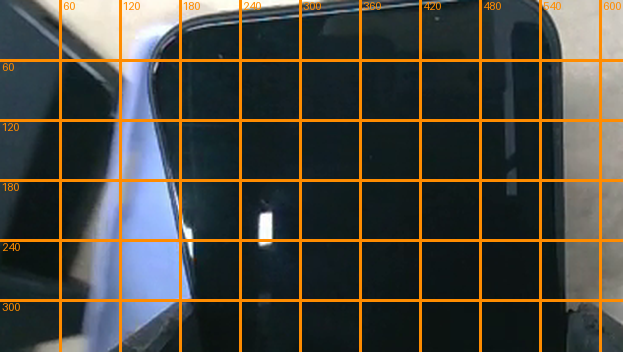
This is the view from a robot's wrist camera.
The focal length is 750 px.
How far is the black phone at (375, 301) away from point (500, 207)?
29 millimetres
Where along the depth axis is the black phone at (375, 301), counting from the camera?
139 millimetres
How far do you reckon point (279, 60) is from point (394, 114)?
22 millimetres
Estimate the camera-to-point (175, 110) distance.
133 millimetres
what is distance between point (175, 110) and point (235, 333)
44 millimetres
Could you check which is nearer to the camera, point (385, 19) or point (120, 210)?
point (385, 19)
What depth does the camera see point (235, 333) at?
144 millimetres
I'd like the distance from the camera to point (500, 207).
132 millimetres
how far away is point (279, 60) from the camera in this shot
129 millimetres
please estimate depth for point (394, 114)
130 millimetres
